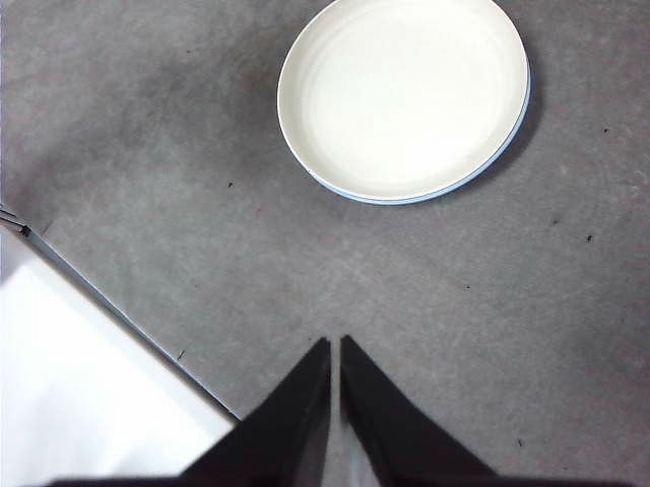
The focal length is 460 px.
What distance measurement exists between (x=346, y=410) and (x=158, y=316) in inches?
13.28

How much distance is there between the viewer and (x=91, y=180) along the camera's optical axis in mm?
481

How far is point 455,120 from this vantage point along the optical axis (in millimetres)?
378

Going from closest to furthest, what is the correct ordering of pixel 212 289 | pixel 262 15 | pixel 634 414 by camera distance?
pixel 634 414
pixel 212 289
pixel 262 15

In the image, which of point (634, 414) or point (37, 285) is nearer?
point (634, 414)

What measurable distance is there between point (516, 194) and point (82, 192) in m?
0.420

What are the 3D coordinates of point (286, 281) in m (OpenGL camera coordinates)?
(-0.039, -0.033, -0.381)

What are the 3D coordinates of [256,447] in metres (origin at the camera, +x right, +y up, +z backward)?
(-0.012, -0.033, -0.073)

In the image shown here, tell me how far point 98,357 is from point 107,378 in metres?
0.023

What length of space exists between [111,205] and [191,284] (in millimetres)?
135

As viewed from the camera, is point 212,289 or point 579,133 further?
point 212,289

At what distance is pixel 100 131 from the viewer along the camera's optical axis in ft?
1.642

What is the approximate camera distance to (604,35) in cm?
37.2

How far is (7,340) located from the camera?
1.442 ft

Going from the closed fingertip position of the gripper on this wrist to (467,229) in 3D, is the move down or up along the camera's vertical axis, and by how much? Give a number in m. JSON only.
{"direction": "up", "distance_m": 0.039}

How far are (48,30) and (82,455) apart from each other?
0.518m

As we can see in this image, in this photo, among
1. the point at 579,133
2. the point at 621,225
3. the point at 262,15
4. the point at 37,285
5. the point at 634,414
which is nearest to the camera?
the point at 634,414

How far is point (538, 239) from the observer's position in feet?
1.095

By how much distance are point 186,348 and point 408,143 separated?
25.5cm

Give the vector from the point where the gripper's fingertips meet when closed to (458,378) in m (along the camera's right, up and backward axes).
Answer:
(0.086, -0.066, -0.196)

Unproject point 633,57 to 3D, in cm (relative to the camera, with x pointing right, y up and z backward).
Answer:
(23.5, 14.5, -35.9)

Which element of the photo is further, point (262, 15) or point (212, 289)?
point (262, 15)

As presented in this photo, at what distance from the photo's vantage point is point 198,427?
359mm

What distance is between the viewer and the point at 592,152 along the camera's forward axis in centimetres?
34.3

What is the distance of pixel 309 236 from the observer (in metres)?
0.389

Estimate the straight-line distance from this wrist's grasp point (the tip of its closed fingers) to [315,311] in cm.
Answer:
24.4

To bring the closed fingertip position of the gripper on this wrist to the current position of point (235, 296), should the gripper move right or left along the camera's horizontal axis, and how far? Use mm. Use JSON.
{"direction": "left", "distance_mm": 84}
